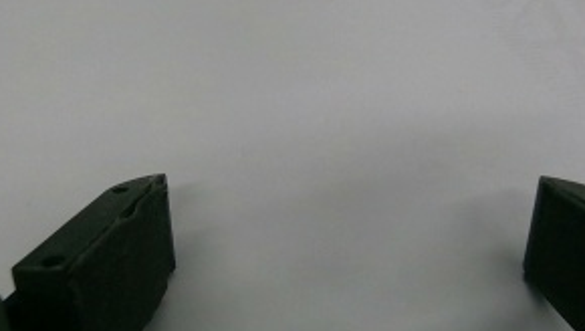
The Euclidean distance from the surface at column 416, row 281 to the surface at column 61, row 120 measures eleven centimetres.
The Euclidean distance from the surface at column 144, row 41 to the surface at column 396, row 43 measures eight centimetres.
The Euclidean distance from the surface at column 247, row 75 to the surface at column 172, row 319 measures seven centimetres.
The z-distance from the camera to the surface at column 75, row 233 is seven centimetres.
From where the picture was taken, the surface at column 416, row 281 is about ten centimetres away.
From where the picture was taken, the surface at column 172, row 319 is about ten centimetres away.
